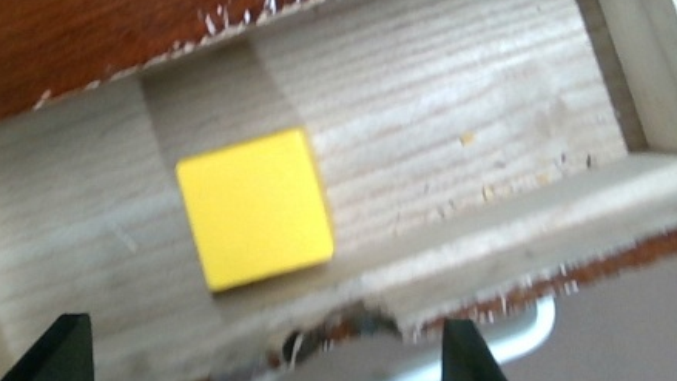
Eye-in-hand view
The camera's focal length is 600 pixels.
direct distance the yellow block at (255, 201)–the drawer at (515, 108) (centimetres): 12.5
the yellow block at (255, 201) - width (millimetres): 49
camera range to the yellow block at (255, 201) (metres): 0.217
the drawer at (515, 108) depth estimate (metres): 0.263
